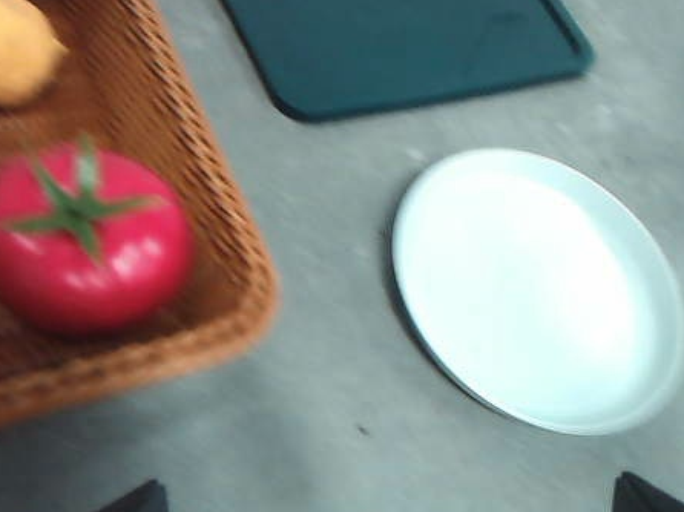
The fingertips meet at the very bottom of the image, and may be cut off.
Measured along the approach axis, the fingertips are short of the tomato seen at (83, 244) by 15 cm.
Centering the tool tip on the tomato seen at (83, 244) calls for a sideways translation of 12 cm to the left.
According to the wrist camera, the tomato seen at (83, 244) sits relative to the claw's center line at 1 cm up.
